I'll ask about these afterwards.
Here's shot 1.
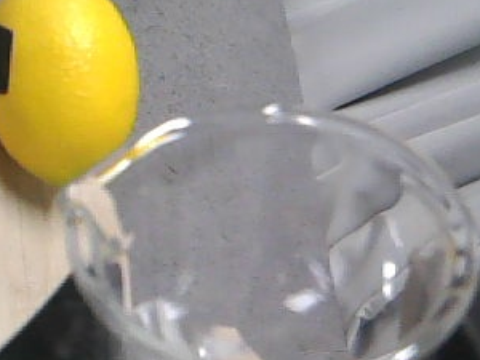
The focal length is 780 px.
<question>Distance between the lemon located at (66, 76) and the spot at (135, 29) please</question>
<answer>roughly 203 millimeters</answer>
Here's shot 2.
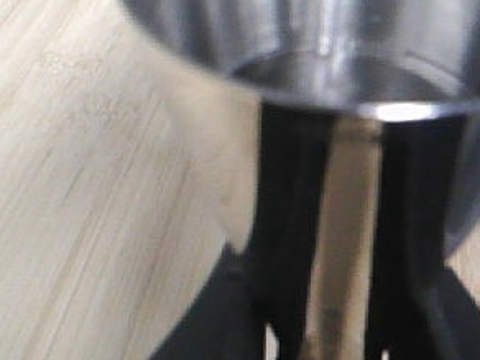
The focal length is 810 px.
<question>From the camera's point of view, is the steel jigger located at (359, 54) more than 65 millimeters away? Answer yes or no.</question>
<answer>yes</answer>
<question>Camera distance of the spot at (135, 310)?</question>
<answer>It's roughly 208 millimeters from the lens.</answer>
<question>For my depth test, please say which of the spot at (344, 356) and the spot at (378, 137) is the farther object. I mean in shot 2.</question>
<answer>My answer is the spot at (344, 356).</answer>
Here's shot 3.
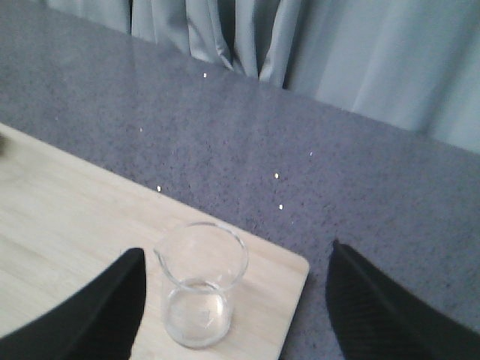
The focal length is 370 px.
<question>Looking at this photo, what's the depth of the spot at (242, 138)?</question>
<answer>About 448 millimeters.</answer>
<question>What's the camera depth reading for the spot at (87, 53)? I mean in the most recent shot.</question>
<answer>566 millimeters or so.</answer>
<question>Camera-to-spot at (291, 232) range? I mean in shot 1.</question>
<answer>That's 123 millimeters.</answer>
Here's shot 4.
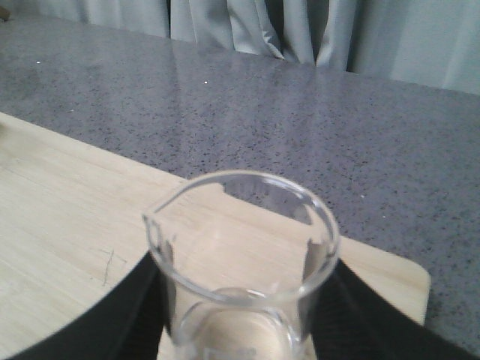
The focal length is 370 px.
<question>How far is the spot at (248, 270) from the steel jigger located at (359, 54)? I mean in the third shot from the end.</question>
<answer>Around 45 millimeters.</answer>
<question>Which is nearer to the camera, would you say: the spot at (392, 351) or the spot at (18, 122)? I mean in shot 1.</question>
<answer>The spot at (392, 351) is the nearer one.</answer>
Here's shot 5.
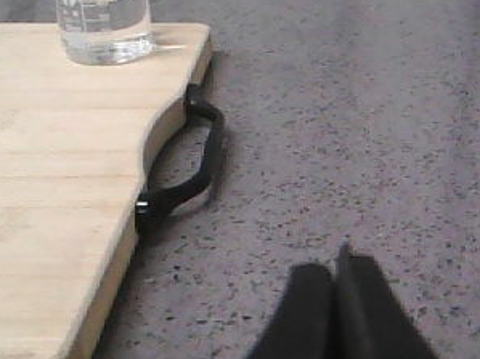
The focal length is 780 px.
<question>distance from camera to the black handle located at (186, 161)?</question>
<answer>The camera is 344 millimeters from the black handle located at (186, 161).</answer>
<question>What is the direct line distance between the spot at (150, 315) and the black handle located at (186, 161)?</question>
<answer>Best guess: 102 millimeters.</answer>
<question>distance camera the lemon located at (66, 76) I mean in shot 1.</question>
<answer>Roughly 302 millimeters.</answer>
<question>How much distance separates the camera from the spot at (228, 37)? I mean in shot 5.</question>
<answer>I'd estimate 481 millimeters.</answer>
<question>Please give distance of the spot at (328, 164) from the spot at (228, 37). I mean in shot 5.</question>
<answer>approx 174 millimeters</answer>
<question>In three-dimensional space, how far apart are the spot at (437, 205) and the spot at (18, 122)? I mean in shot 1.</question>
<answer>It comes to 234 millimeters.</answer>
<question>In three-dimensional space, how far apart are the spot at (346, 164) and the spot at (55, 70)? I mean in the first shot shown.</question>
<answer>My estimate is 210 millimeters.</answer>
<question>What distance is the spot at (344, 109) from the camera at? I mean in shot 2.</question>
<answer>Depth: 67 millimeters.</answer>
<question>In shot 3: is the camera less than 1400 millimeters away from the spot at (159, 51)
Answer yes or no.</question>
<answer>yes</answer>
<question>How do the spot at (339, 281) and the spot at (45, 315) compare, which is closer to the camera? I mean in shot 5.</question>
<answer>The spot at (339, 281) is closest.</answer>
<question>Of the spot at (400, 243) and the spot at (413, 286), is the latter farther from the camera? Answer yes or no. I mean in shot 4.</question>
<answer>no</answer>
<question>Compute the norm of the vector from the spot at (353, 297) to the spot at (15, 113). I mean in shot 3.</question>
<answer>roughly 438 millimeters</answer>
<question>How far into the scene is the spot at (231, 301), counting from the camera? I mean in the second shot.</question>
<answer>It's 93 millimeters away.</answer>
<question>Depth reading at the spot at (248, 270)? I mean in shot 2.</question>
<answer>The depth is 93 millimeters.</answer>
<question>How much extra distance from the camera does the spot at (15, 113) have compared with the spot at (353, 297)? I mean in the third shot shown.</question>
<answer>Just about 320 millimeters.</answer>
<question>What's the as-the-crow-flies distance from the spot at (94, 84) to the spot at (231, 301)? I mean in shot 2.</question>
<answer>approx 189 millimeters</answer>
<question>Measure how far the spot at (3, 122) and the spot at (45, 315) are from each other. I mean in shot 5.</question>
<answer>Roughly 138 millimeters in a straight line.</answer>
